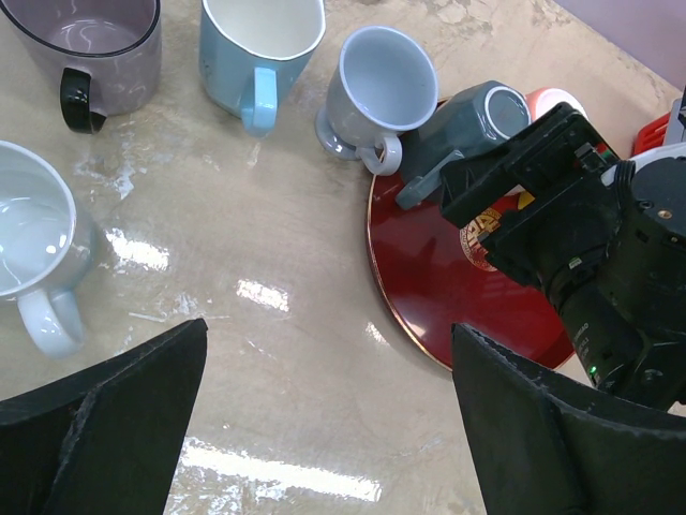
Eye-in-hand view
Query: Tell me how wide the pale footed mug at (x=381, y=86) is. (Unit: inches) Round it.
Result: 3
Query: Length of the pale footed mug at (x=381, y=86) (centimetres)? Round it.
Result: 11
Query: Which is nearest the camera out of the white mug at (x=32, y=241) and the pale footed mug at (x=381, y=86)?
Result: white mug
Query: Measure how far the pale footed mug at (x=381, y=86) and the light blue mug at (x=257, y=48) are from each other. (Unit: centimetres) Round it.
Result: 12
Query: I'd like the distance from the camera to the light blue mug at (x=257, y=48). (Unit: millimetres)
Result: 278
